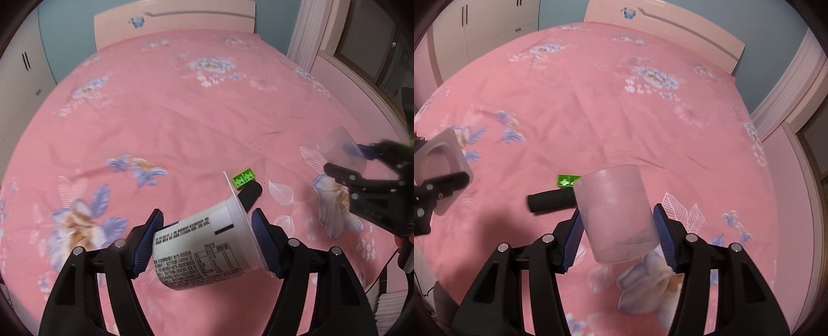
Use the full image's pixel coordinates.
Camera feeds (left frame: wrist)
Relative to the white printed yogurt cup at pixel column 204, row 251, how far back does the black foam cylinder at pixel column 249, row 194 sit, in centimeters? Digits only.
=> 20.1
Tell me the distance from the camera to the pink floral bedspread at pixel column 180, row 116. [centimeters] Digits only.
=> 39.7
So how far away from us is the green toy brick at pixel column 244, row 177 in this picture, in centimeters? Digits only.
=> 29.2
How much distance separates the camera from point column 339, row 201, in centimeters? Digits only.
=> 28.5
